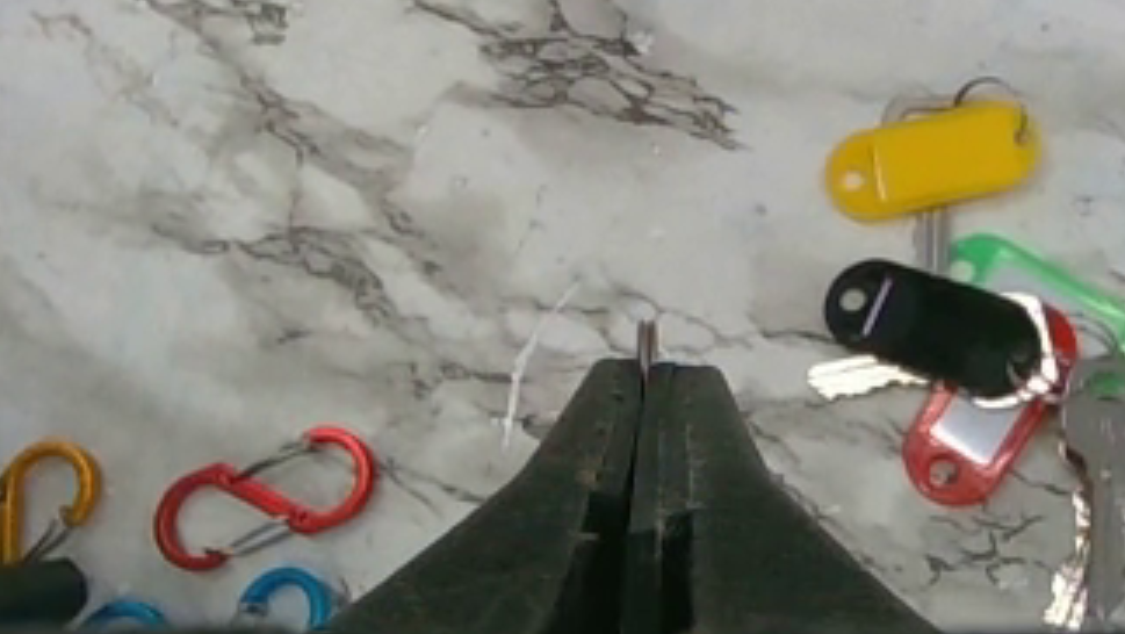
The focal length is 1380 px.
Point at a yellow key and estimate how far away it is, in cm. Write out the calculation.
Pixel: (966, 151)
Edges: (826, 187), (1032, 134)
Size in the image = √((1032 − 826)² + (187 − 134)²) = 213 px
Physical size ≈ 4.8 cm
Depth = focal length × physical size ÷ size in the image = 1380 × 4.8 ÷ 213 = 31.1 cm
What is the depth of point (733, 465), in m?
0.110
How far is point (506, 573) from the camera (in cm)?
8.8
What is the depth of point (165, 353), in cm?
32.5
